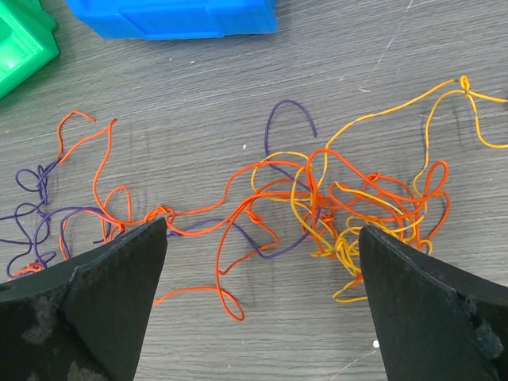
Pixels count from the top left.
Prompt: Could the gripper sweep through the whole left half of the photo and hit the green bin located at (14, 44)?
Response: Yes.

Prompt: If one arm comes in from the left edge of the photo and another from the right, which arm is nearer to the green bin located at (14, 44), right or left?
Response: Left.

